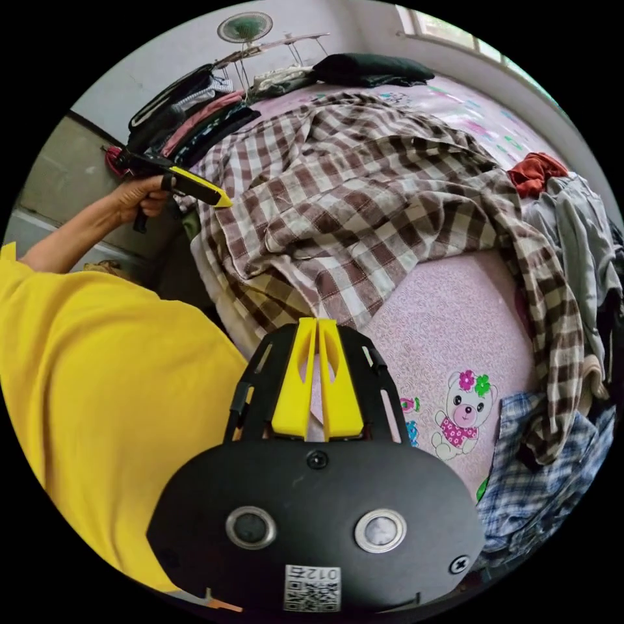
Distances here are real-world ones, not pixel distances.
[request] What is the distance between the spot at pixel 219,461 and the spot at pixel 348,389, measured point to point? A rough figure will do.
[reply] Close to 0.05m.
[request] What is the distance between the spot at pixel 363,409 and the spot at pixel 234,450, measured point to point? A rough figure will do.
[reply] Close to 0.05m.
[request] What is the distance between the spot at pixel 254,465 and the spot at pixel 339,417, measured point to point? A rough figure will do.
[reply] Close to 0.03m.
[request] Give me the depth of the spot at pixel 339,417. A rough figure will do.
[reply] I'd say 0.06m.
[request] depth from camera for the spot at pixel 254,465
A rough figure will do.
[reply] 0.04m, roughly.
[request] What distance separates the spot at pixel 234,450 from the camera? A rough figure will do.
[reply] Estimated at 0.04m.
